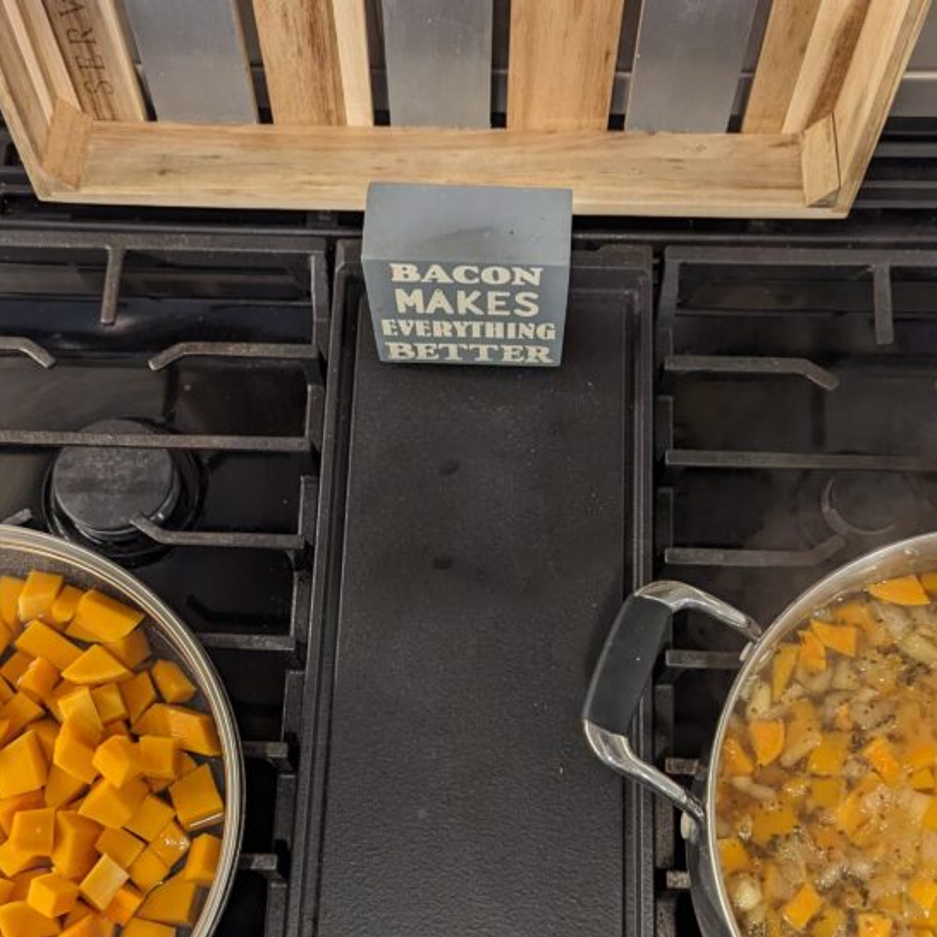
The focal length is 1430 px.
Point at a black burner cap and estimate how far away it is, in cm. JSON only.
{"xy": [119, 490], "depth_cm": 74.0}
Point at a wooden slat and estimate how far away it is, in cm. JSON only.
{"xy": [440, 159], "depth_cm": 76.2}
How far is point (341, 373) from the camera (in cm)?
73.1
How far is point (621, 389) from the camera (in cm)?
72.2
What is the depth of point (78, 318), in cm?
80.9
